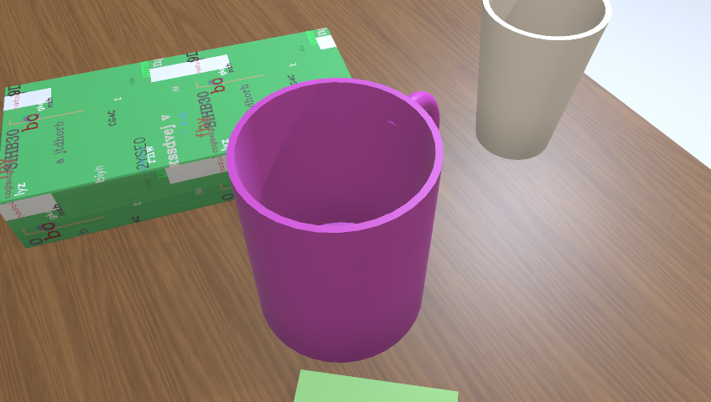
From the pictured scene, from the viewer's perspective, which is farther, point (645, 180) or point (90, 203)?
point (645, 180)

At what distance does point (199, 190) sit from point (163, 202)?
2.1 centimetres

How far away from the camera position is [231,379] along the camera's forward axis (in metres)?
0.283

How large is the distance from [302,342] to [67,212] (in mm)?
145

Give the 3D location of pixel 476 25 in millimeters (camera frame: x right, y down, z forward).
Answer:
(92, -133, 463)

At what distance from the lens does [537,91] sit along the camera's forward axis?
324mm

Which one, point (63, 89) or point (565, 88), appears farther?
point (63, 89)

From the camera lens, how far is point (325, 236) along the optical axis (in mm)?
212

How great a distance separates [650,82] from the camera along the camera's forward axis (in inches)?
61.92

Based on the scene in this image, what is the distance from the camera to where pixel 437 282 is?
1.038 ft

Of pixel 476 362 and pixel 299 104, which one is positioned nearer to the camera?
pixel 299 104

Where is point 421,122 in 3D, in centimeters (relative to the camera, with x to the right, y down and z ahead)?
(2.7, -3.2, 25.0)

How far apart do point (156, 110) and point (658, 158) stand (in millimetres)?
299

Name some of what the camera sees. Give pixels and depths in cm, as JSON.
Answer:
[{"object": "cup", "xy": [531, 69], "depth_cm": 31.2}, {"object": "box", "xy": [139, 134], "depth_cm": 33.4}]

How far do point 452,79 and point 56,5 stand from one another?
0.317 meters

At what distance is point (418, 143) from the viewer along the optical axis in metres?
0.260

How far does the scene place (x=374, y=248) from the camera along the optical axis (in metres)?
0.222

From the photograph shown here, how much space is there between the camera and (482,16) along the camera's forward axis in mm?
321
